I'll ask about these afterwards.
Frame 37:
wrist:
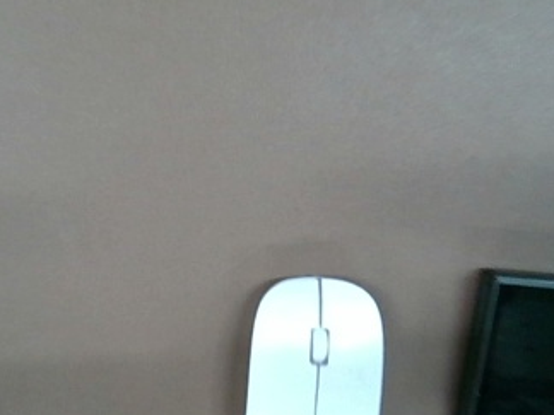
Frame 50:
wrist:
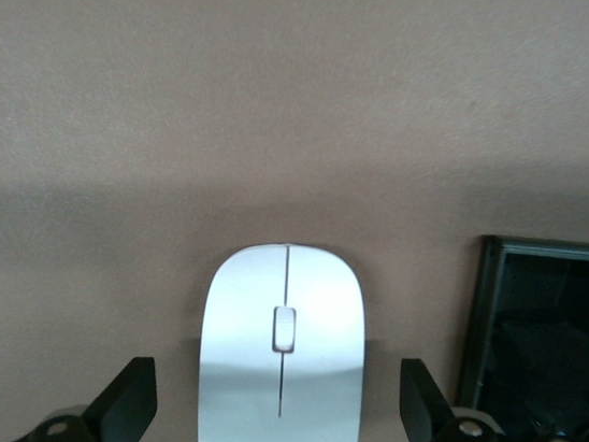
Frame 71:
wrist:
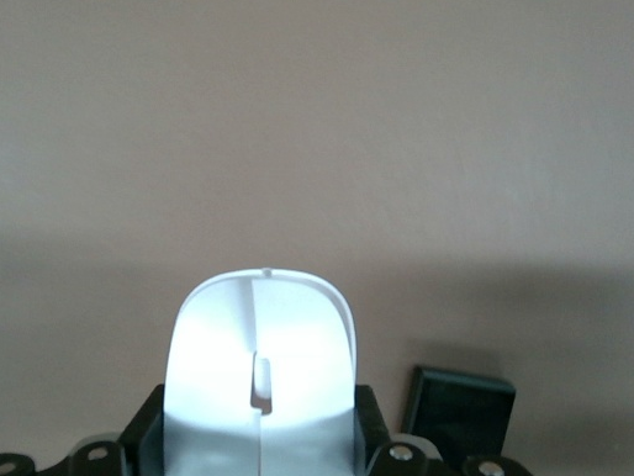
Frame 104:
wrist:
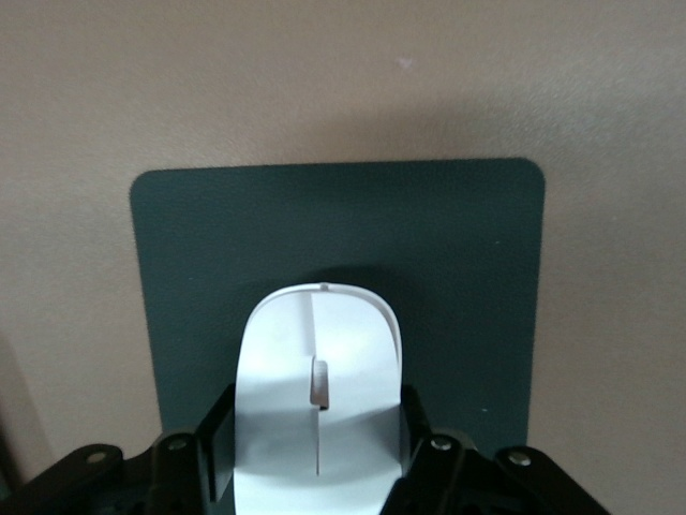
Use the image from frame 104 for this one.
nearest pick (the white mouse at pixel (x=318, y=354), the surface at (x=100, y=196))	the white mouse at pixel (x=318, y=354)
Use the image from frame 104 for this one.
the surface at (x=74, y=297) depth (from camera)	17.2 cm
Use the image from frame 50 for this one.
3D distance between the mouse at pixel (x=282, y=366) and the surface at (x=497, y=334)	8.0 cm
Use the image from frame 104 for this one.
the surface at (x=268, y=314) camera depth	13.6 cm
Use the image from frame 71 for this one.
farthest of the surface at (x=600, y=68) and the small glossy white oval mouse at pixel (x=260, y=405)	the surface at (x=600, y=68)
